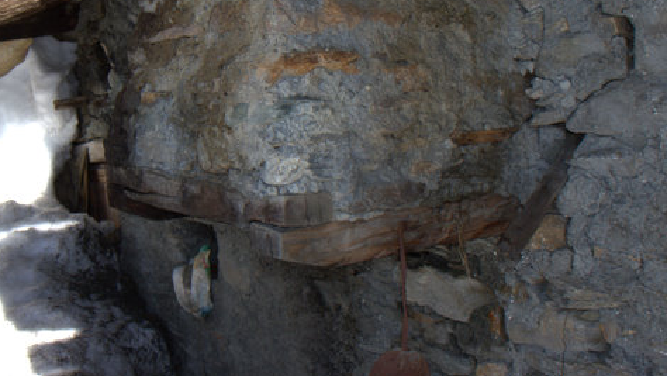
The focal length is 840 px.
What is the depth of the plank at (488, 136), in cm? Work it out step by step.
Opposite edges: (450, 136), (516, 130)
Physical size ≈ 22.5 cm
Size in pixels = √((516 - 450)² + (136 - 130)²) = 66 px
Distance from the camera = focal length · physical size / size in pixels = 840 · 22.5 / 66 = 286.4 cm
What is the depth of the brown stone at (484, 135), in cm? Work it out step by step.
Opposite edges: (451, 138), (515, 132)
Physical size ≈ 22.1 cm
Size in pixels = √((515 - 451)² + (138 - 132)²) = 64 px
Distance from the camera = focal length · physical size / size in pixels = 840 · 22.1 / 64 = 290.1 cm
